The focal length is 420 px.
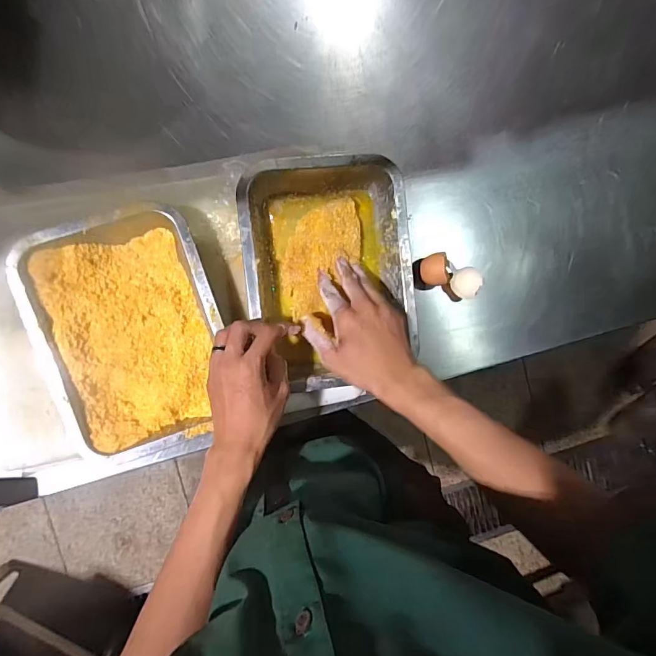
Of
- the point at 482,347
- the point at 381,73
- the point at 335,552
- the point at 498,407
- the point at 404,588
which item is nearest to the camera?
the point at 404,588

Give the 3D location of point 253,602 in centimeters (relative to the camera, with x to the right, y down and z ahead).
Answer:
(-5.0, 18.5, 27.6)

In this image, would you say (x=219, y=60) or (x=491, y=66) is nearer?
(x=219, y=60)

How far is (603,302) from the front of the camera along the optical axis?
2.028 feet

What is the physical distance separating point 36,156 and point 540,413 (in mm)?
1585

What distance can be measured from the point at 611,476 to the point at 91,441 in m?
1.76

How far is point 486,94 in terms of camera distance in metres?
0.58

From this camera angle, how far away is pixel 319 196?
526 mm

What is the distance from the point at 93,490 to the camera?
4.232 ft

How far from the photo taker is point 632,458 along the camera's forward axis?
5.094 feet

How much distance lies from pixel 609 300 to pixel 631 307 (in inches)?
1.74

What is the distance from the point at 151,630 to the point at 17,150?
533mm

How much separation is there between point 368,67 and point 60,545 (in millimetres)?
1533

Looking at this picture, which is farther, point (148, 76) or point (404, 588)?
point (148, 76)

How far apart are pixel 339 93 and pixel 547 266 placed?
0.36 metres

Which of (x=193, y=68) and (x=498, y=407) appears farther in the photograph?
(x=498, y=407)

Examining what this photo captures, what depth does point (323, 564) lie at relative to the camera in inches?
10.85

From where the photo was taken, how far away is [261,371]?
414 mm

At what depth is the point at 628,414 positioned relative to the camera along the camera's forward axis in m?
1.55

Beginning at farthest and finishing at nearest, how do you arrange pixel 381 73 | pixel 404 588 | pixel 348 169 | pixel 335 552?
pixel 381 73 → pixel 348 169 → pixel 335 552 → pixel 404 588

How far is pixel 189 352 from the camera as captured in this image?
49.9 centimetres

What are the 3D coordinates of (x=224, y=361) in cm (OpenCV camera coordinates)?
(-10.3, 3.4, 41.7)

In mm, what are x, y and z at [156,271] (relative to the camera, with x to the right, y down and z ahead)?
(-204, -66, 498)
